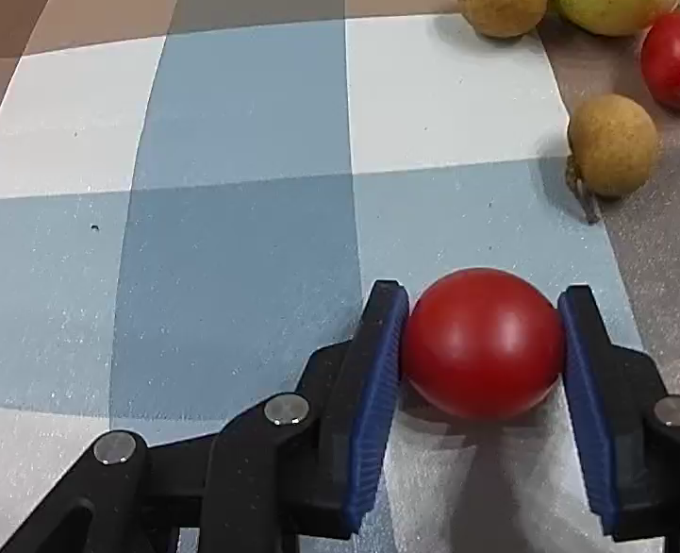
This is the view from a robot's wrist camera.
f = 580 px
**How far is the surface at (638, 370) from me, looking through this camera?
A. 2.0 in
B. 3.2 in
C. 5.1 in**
B. 3.2 in

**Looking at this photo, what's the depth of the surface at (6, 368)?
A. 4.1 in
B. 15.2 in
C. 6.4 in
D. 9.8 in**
C. 6.4 in

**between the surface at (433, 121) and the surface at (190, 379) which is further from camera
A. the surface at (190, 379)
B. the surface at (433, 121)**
B. the surface at (433, 121)

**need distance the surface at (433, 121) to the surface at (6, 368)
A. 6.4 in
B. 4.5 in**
A. 6.4 in

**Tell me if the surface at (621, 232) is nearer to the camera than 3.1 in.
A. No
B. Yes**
A. No

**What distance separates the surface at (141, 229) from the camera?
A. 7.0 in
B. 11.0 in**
A. 7.0 in

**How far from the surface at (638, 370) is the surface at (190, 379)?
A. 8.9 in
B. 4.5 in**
B. 4.5 in

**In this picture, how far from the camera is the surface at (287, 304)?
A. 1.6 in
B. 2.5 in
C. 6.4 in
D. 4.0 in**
C. 6.4 in

